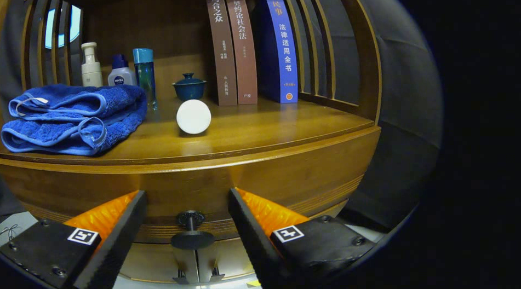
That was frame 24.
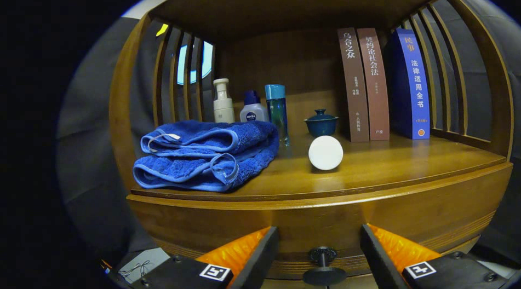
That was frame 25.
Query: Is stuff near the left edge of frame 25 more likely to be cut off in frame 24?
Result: yes
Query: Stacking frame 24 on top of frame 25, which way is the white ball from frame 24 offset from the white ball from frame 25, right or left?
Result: left
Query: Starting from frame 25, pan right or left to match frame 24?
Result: right
